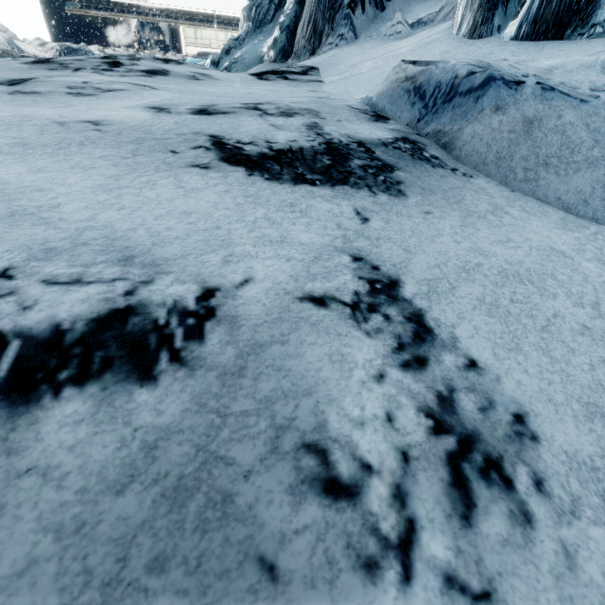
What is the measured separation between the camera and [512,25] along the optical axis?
4703mm

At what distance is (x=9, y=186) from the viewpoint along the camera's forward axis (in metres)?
1.25

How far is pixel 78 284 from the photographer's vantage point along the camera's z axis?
822 mm

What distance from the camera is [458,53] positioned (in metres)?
5.01

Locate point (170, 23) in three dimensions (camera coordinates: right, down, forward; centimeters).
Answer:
(-1542, -3267, 3538)

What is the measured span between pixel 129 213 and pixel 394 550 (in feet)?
4.30

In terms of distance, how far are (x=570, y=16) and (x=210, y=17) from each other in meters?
47.9

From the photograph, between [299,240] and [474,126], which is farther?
[474,126]

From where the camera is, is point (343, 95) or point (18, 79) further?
point (343, 95)

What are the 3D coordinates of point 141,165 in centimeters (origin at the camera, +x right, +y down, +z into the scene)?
(-83, -70, 156)

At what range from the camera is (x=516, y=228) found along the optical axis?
177cm

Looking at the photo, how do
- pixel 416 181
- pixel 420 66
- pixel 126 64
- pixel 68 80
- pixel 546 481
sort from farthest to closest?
pixel 126 64 > pixel 68 80 > pixel 420 66 > pixel 416 181 > pixel 546 481

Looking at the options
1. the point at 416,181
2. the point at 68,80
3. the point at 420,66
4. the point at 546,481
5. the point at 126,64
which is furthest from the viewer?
the point at 126,64

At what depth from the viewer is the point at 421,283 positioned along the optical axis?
1.13 meters

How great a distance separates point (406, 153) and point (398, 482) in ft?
8.03

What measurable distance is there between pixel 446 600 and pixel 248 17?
18.1m

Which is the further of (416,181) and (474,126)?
(474,126)

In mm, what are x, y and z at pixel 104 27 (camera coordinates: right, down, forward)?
(-22423, -31093, 34250)

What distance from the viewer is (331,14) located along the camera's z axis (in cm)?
902

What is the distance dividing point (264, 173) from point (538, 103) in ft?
8.41

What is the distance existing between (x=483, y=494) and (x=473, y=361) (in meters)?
0.37

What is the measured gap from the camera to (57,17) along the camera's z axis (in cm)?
3300

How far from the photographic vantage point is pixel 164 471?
0.56 meters
